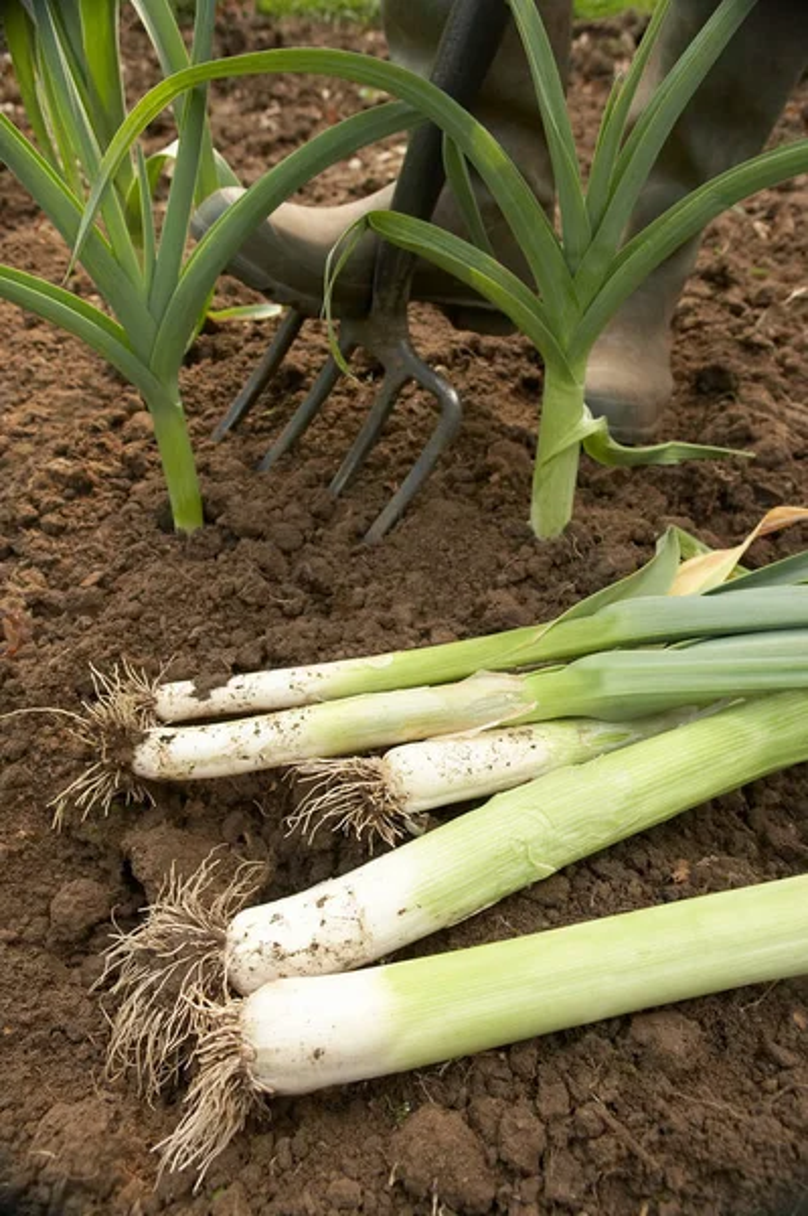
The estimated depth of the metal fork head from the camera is 4.6 feet.
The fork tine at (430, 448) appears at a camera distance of 4.6 feet.
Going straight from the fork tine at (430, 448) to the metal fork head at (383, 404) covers 0.2 feet.
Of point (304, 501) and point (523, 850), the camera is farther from point (304, 501).
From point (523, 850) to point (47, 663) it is 1.3 feet.
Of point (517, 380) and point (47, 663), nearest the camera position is point (47, 663).
